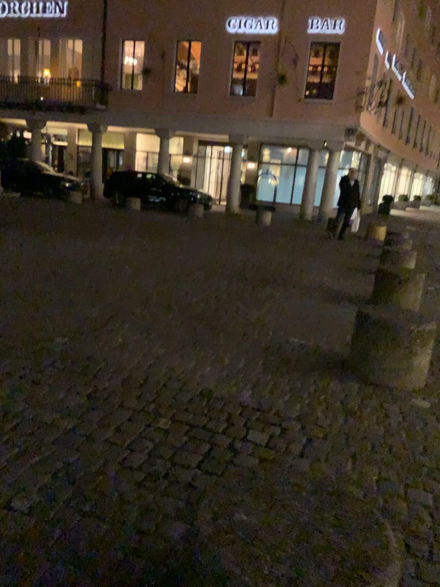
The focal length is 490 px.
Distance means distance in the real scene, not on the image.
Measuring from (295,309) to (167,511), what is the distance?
3.01 meters

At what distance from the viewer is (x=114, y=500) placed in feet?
5.69

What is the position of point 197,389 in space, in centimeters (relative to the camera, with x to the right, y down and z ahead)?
(-12, 56, 269)

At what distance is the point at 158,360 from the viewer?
3014mm

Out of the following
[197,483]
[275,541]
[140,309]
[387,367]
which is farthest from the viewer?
[140,309]

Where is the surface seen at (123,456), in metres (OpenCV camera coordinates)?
(-0.39, 0.69, 2.00)

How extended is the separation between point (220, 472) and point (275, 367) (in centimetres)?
170

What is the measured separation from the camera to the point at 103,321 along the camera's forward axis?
361 cm

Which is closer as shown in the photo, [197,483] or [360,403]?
[197,483]

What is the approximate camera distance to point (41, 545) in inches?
59.6

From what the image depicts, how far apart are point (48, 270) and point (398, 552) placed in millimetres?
4281

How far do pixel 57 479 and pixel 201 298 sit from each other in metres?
2.91

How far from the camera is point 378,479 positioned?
1.98 meters

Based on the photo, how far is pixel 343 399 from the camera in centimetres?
279

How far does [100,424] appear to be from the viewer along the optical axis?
223 centimetres

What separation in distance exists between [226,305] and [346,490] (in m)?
3.18

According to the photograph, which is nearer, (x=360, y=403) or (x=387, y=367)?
(x=360, y=403)

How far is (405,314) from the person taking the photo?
3025 millimetres

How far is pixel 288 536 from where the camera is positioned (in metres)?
1.11

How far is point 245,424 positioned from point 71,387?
0.93 m

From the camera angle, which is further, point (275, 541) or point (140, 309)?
point (140, 309)

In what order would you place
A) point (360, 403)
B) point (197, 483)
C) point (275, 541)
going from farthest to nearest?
point (360, 403), point (197, 483), point (275, 541)

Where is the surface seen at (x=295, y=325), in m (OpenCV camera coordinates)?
(0.63, 0.32, 4.05)
